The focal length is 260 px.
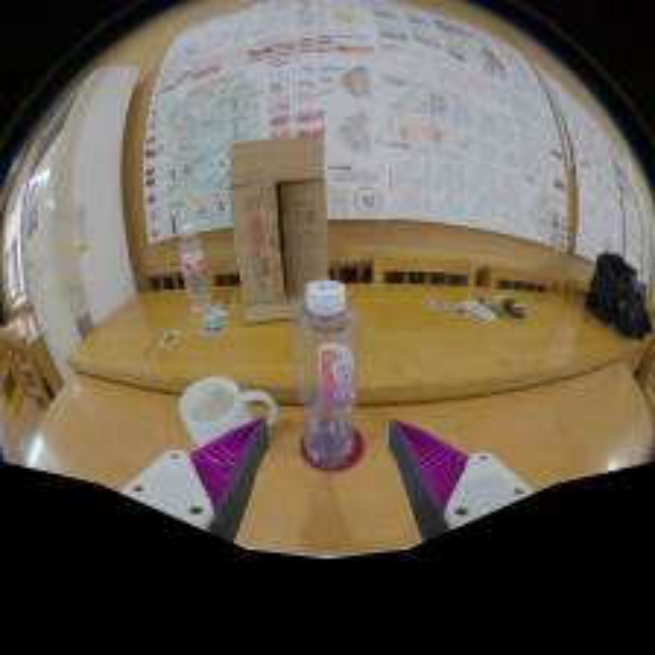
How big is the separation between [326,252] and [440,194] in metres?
0.414

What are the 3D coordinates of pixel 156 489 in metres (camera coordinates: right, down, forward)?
(-0.063, 0.060, 0.062)

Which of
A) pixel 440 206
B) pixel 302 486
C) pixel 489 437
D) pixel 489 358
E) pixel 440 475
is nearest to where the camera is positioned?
pixel 440 475

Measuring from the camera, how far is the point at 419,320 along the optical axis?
553 mm

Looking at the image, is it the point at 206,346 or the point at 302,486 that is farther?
the point at 206,346

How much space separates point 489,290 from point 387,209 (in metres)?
0.428

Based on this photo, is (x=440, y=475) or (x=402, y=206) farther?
(x=402, y=206)

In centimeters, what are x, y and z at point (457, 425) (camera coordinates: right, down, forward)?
(20.4, 15.5, 34.3)

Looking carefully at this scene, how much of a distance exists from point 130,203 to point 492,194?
1307 millimetres

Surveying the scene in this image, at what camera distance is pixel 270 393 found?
385 mm

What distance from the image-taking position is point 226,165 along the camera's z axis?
2.066 feet

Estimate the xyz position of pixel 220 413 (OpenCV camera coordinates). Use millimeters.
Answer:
(-151, 123, 325)

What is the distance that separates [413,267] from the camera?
2.474ft

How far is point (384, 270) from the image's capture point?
75.6 cm

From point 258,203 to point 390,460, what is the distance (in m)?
0.550

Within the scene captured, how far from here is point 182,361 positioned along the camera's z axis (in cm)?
43.1

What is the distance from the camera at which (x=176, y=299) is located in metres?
0.699

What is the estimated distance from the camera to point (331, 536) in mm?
213

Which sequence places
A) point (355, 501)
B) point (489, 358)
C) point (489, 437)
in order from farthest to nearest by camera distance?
point (489, 358)
point (489, 437)
point (355, 501)

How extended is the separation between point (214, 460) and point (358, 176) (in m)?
0.744

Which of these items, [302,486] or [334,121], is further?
[334,121]

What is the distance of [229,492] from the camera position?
0.077 meters

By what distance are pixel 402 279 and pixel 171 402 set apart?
2.386 ft
